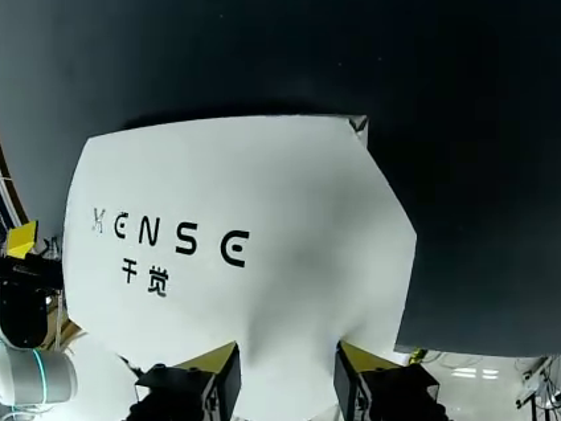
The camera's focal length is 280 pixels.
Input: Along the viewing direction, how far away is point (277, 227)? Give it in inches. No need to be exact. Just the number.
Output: 5
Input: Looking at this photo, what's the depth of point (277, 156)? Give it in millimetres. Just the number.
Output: 119
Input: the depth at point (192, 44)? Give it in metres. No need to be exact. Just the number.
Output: 0.16
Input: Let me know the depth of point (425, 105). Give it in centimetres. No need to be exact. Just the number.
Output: 13
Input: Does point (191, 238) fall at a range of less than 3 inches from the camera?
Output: No.
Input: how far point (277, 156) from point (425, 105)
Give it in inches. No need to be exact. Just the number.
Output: 3
